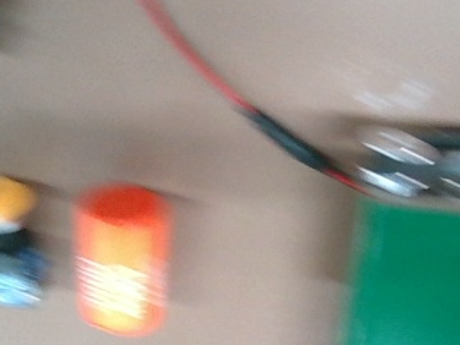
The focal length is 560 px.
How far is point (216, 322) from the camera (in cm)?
39.9
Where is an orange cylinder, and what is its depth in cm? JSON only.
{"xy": [122, 220], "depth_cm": 31.2}
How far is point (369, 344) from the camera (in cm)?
31.5
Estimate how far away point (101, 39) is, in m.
0.297
